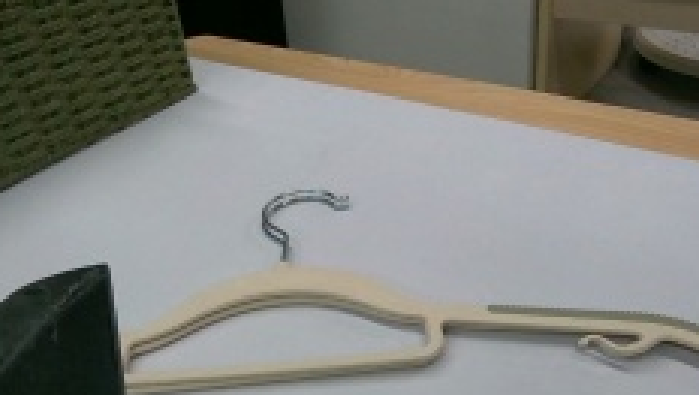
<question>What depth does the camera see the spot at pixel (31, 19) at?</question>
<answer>About 0.460 metres.</answer>
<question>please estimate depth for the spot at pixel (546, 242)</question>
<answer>About 0.348 metres.</answer>
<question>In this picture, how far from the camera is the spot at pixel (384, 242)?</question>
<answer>About 0.366 metres.</answer>
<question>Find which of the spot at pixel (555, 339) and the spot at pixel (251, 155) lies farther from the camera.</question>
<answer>The spot at pixel (251, 155).</answer>
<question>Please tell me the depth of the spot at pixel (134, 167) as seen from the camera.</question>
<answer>About 0.481 metres.</answer>
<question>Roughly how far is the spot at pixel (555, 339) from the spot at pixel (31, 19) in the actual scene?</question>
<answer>About 0.399 metres.</answer>
